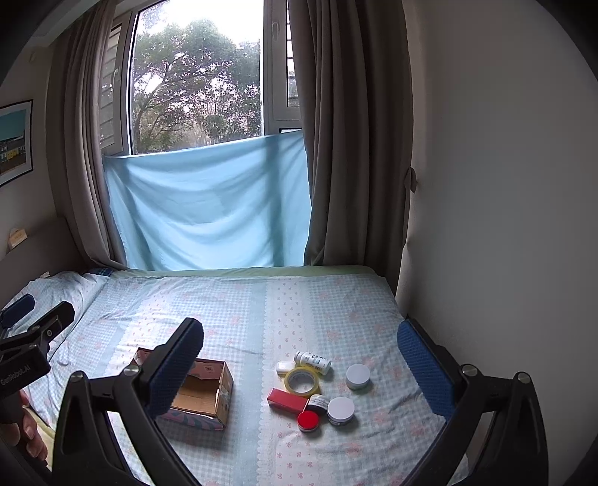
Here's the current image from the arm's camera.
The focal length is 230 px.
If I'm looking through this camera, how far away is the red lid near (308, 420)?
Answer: 46.3 centimetres
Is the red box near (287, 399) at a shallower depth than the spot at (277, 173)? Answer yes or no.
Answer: Yes
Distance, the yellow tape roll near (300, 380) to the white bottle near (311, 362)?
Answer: 6.8 centimetres
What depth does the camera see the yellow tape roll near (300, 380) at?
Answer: 60.3 centimetres
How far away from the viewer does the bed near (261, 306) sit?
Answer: 88.3 centimetres
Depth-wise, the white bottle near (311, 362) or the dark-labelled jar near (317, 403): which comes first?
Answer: The dark-labelled jar
